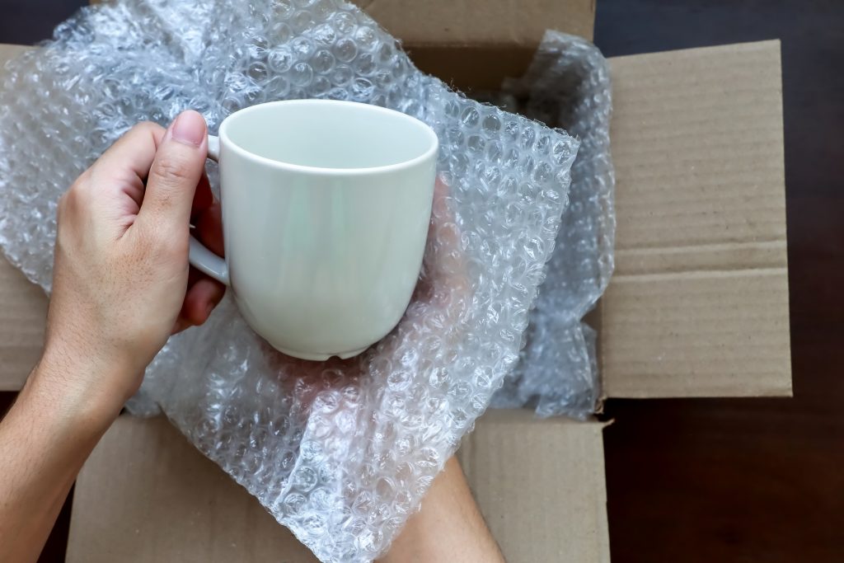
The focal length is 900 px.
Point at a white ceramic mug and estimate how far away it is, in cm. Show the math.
Location: (321, 221)
Opposite edges: (311, 358), (331, 102)
Size in pixels = √((331 − 311)² + (358 − 102)²) = 257 px
Actual size ≈ 9.8 cm
Distance from the camera = focal length × actual size / size in pixels = 900 × 9.8 / 257 = 34.3 cm
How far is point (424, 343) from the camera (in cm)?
42.1
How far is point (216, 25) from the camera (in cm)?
45.4
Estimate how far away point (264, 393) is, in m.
0.44
